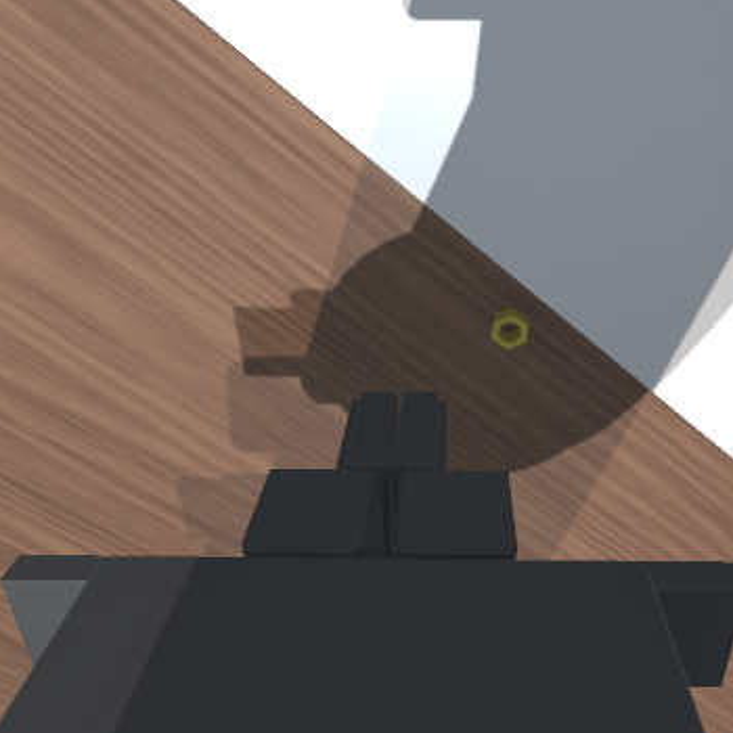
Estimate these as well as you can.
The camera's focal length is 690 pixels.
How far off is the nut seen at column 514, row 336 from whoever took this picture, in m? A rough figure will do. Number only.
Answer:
0.19
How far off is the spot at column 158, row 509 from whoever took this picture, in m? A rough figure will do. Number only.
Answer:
0.25
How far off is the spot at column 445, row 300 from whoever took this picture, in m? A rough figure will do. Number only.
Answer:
0.19
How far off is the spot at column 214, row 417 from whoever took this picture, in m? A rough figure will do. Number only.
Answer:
0.23
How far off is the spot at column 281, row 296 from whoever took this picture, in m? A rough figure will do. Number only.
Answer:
0.20
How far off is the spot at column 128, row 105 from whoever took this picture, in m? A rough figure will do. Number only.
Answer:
0.17
